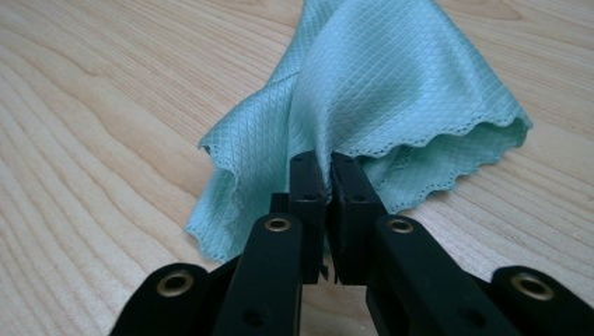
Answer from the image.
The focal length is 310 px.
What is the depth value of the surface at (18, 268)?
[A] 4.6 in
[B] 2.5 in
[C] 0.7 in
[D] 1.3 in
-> A
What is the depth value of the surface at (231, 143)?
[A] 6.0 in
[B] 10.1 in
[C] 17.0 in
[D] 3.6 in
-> D
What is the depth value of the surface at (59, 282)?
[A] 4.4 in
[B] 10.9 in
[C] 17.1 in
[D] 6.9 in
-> A
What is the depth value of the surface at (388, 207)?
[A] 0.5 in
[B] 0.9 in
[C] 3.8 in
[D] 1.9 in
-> C
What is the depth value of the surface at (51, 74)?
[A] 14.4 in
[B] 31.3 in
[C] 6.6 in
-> C
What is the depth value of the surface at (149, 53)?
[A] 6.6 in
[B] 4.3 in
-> A
